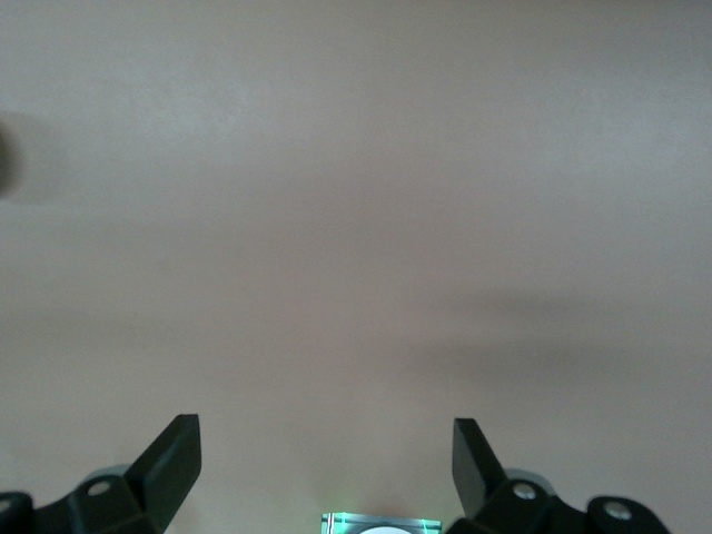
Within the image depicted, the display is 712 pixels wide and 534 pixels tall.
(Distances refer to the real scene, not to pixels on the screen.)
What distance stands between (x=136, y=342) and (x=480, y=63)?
24.44 inches

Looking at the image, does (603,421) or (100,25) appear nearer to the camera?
(100,25)

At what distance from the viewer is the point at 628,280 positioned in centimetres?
61.2

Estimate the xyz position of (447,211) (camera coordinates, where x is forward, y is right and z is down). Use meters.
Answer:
(0.595, 0.123, -0.078)

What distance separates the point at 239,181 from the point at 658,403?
70.1 cm

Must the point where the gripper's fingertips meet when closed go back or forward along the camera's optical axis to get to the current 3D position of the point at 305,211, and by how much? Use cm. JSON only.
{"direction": "forward", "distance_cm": 43.2}

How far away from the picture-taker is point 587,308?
0.62 metres

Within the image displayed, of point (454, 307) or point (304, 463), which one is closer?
point (454, 307)

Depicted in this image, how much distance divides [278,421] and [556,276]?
1.527ft

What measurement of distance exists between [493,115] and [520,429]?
46.7 centimetres

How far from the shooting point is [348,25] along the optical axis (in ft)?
1.79

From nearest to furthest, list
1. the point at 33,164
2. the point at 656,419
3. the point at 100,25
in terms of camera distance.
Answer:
the point at 100,25, the point at 33,164, the point at 656,419

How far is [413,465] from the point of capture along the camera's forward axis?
674 millimetres

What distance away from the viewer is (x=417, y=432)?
0.66m

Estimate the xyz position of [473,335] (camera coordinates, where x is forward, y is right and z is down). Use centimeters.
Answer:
(63.0, 16.8, 9.8)

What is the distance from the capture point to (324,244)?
605 mm

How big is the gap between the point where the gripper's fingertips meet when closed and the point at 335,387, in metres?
0.50

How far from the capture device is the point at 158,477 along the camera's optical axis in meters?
0.12

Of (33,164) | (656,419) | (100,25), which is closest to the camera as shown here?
(100,25)

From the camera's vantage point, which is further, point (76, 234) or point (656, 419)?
point (656, 419)

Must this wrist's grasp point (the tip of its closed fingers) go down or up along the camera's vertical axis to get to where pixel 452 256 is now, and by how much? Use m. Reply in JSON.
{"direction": "up", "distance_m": 0.077}

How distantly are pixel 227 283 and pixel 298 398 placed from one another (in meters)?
0.20

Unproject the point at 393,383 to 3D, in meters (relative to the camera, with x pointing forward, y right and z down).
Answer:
(0.646, 0.052, 0.172)

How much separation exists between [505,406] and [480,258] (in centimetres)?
23.4

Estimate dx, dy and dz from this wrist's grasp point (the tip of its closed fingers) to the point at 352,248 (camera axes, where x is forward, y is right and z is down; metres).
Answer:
(0.442, 0.001, -0.088)

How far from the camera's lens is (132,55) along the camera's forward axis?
1.823 feet

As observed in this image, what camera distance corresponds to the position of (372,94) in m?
0.56
